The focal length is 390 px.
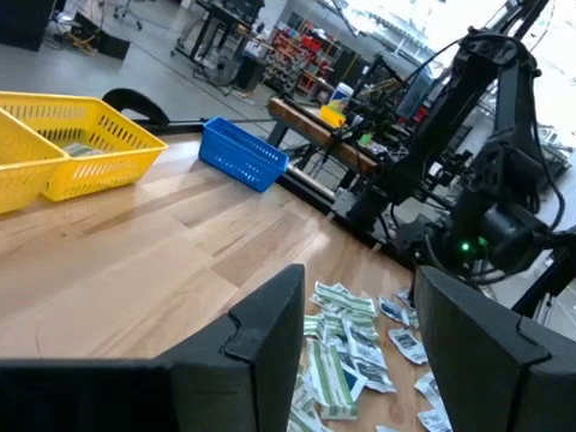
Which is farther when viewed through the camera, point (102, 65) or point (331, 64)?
point (331, 64)

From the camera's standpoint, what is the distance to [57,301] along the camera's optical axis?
29.2 centimetres

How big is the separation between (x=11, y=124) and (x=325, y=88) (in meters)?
4.01

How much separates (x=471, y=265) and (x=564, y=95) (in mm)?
4302

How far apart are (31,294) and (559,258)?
2.539ft

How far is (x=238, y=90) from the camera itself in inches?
173.66

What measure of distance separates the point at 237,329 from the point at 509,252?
0.45 meters

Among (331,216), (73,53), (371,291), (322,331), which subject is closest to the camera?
(322,331)

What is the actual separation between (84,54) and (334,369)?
3953mm

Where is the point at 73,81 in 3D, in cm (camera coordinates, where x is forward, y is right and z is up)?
(289.4, -150.4, 95.4)

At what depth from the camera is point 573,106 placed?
3.65 meters

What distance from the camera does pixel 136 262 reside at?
37.0 cm

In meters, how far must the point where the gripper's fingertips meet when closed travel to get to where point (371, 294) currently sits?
0.47

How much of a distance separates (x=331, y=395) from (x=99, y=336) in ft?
0.63

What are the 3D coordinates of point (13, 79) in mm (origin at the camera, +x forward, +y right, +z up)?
(2429, -1596, 797)

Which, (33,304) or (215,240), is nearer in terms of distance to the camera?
(33,304)

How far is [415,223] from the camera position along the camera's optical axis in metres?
0.58

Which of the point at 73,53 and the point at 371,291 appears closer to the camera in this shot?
the point at 371,291

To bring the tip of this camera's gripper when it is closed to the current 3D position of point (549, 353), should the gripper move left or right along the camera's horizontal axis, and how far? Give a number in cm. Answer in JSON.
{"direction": "right", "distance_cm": 2.0}

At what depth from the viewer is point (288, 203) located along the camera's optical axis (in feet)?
2.31

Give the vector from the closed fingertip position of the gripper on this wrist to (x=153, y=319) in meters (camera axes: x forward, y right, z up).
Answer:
(0.212, -0.127, -0.063)

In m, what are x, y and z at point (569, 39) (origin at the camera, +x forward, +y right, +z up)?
(3.595, 2.794, 1.764)

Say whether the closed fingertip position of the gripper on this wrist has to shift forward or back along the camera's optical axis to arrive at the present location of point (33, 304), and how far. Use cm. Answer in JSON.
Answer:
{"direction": "forward", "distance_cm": 17.2}

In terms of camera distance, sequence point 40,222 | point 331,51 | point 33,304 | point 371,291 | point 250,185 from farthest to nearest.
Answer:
point 331,51, point 250,185, point 371,291, point 40,222, point 33,304

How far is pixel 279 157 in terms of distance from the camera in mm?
735

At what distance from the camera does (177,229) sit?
44.9cm

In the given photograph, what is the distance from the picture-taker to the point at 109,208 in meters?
0.42
